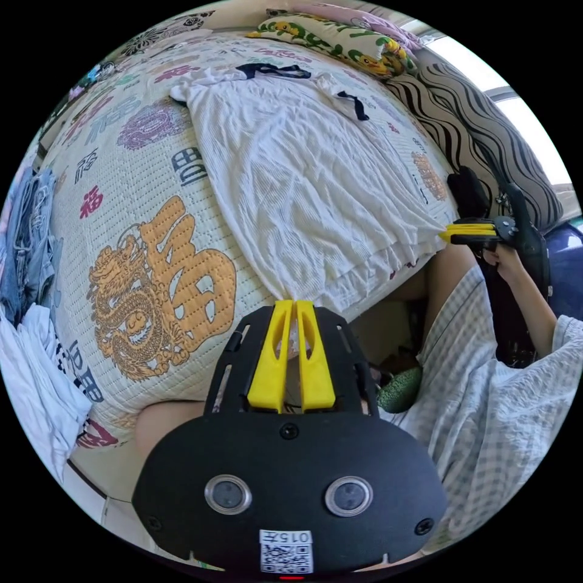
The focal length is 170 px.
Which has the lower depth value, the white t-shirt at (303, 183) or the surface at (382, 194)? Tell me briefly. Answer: The white t-shirt at (303, 183), I think.
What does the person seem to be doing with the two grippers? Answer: Spreading out or folding a white garment
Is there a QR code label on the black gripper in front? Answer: Yes, there is a QR code label on it.
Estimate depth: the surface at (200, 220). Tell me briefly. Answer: 14.4 centimeters or so.
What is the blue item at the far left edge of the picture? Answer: Folded denim clothing
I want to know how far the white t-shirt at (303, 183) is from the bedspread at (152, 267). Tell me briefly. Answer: Roughly 19.0 centimeters in a straight line.
